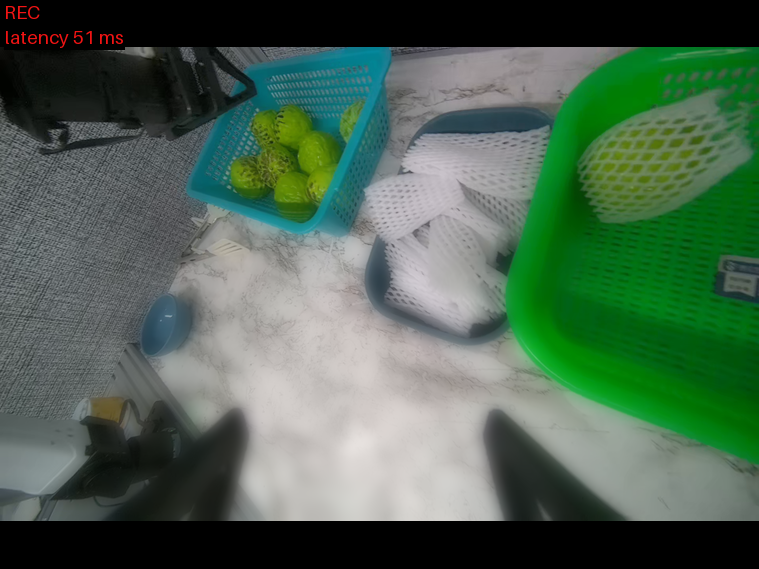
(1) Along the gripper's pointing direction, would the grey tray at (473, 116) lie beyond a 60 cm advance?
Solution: no
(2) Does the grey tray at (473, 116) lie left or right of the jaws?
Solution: right
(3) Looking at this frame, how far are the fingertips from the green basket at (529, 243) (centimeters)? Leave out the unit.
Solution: 19.5
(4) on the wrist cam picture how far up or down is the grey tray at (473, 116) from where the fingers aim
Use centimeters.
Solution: 10.6 up
